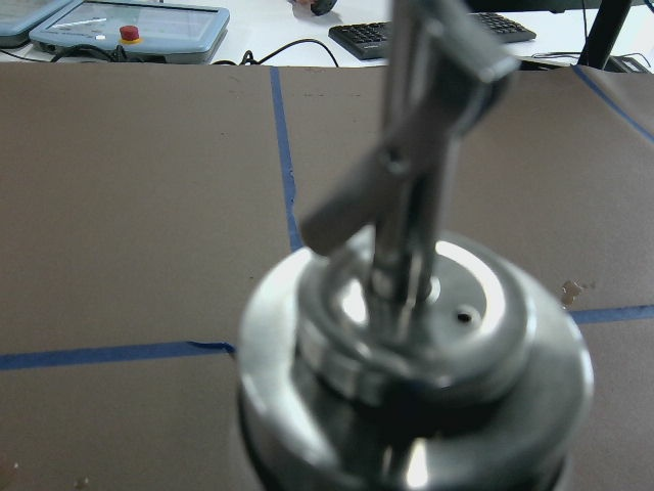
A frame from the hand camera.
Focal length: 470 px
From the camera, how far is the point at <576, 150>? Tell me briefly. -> The z-distance from the camera to the point at <576, 150> is 477 millimetres.
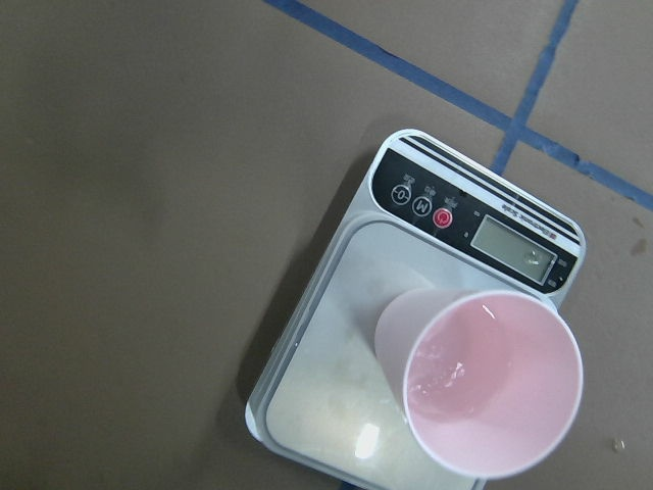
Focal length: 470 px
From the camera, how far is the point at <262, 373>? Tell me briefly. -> The z-distance from the camera to the point at <262, 373> is 277 millimetres.
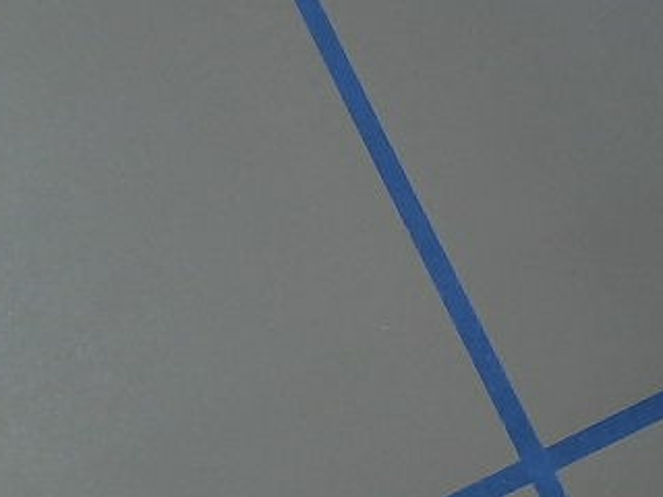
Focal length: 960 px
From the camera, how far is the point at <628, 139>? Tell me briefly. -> The z-distance from the camera to the point at <628, 139> is 396 millimetres.
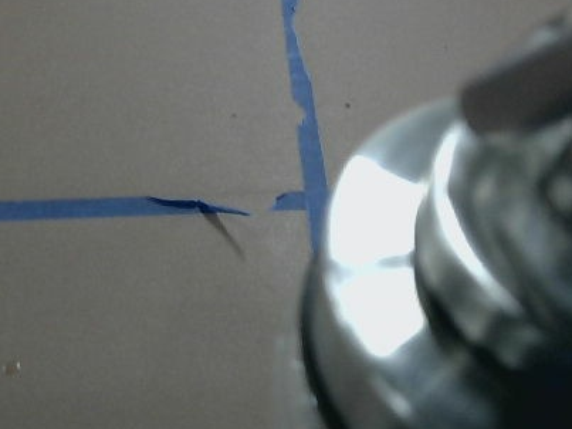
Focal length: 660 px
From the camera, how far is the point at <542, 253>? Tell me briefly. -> The z-distance from the camera to the point at <542, 253> is 145 millimetres.
